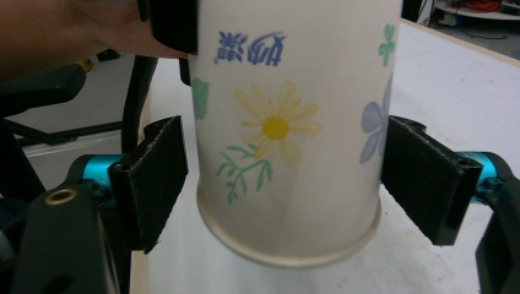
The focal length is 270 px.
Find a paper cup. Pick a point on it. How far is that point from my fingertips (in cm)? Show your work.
Where the fingertips would meet: pixel (280, 162), depth: about 11.2 cm
Paper cup: pixel (291, 66), depth: about 6.6 cm
Forward = object depth - fingertip depth = 6.6 - 11.2 = -4.6 cm
Right of the fingertips: about -0.1 cm
Down from the fingertips: about -2.6 cm
Distance = sqrt(forward^2 + right^2 + down^2) = sqrt((-4.6)^2 + (-0.1)^2 + (-2.6)^2) = 5.3 cm
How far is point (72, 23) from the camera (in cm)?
19.9
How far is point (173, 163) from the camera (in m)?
0.10
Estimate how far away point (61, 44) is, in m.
0.21
